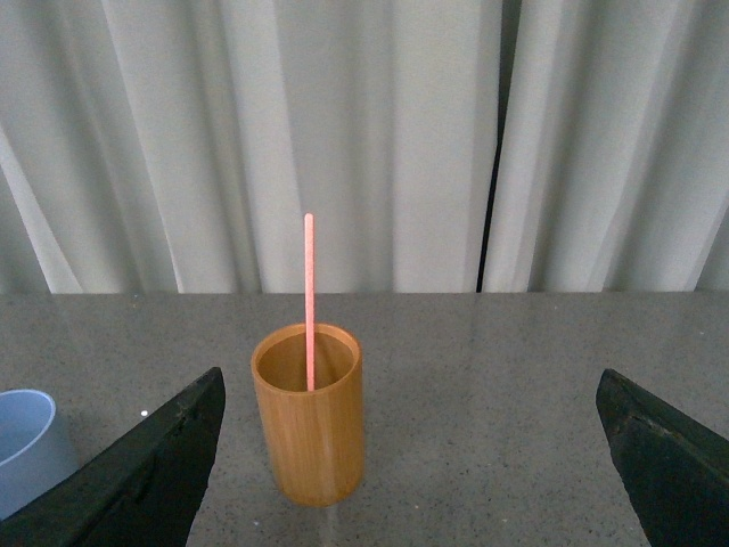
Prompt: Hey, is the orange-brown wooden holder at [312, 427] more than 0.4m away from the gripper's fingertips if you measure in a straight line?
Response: nope

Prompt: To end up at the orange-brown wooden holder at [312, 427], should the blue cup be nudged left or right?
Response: right

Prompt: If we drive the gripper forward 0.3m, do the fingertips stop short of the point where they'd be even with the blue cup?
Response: nope

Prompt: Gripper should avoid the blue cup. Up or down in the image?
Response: up

